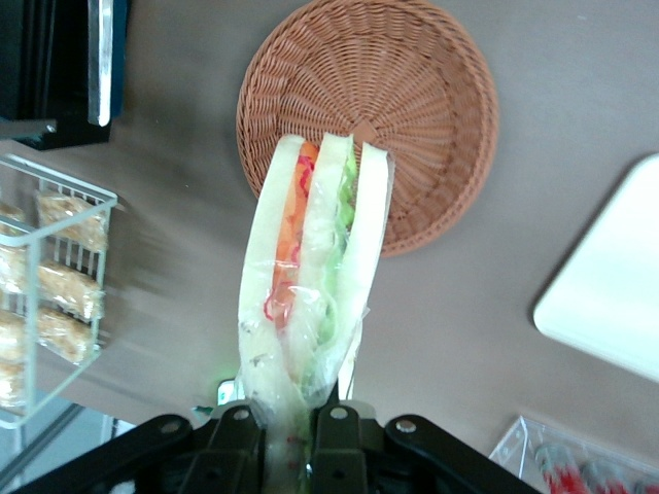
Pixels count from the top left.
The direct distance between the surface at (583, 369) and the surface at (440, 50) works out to forty-nine centimetres.
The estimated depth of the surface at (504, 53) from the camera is forty-four centimetres.
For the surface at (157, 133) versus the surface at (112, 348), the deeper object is the surface at (112, 348).
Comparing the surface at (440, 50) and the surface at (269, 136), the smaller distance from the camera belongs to the surface at (440, 50).
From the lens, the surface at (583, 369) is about fifty-eight centimetres away.
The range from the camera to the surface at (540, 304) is fifty-four centimetres.
